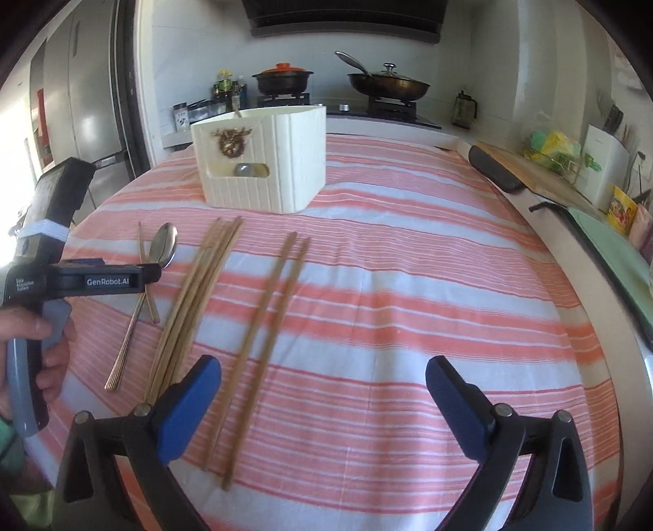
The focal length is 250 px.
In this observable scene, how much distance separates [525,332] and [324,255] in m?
0.211

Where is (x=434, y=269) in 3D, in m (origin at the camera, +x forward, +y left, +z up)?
(0.228, -0.110, 0.012)

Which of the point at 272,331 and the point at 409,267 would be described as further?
the point at 409,267

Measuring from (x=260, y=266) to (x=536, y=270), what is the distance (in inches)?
12.94

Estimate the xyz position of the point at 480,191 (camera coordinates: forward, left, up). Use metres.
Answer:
(0.395, -0.309, 0.178)

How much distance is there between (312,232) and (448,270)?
14.9 cm

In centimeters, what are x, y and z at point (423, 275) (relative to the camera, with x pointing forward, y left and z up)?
(22.3, -9.5, 0.7)

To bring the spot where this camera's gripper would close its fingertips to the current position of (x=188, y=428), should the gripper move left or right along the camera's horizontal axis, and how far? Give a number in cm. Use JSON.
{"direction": "left", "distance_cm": 4.8}

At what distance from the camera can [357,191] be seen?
34.3cm

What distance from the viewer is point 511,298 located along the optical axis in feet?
0.658

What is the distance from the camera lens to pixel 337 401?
0.142 meters

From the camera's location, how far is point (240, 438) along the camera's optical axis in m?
0.122

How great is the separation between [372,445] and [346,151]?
553mm

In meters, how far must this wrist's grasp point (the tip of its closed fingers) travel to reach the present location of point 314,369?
0.037

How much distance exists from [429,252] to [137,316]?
0.298m

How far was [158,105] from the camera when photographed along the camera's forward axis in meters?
0.603

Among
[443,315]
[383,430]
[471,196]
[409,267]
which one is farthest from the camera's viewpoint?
[471,196]

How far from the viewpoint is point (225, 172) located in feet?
0.915

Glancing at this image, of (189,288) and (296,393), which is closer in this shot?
(296,393)

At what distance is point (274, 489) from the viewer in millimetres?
101

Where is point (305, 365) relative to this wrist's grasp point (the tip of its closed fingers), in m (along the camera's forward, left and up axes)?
(0.032, 0.012, -0.019)

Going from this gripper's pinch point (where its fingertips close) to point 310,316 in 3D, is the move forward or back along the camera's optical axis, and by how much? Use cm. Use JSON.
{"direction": "forward", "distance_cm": 6.1}

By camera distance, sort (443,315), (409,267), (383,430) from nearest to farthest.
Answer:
(383,430), (443,315), (409,267)

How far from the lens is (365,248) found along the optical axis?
0.255 m

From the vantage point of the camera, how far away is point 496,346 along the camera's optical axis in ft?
0.539

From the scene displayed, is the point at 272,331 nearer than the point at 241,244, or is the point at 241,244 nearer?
the point at 272,331

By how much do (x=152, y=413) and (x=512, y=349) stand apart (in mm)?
238
